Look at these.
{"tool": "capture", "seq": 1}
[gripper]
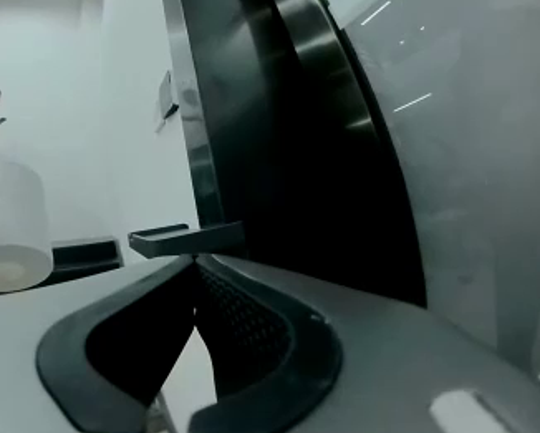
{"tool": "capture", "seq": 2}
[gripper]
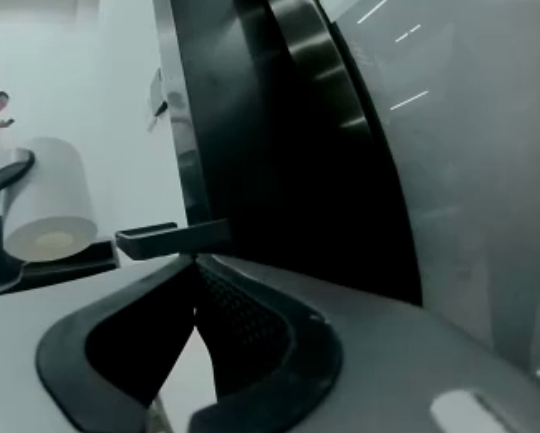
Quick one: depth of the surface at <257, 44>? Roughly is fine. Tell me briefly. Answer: The range from the camera to the surface at <257, 44> is 1 ft.
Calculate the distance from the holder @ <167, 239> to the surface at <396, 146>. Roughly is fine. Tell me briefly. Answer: The segment joining the holder @ <167, 239> and the surface at <396, 146> has a length of 1 ft.
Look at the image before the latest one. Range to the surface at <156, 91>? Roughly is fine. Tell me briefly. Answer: The camera sees the surface at <156, 91> at a depth of 2 ft.
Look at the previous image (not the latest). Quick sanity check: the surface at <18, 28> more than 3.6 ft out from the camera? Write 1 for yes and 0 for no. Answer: 1
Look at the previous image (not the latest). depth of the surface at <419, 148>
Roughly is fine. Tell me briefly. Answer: Looking through the camera, the surface at <419, 148> is about 1 ft away.
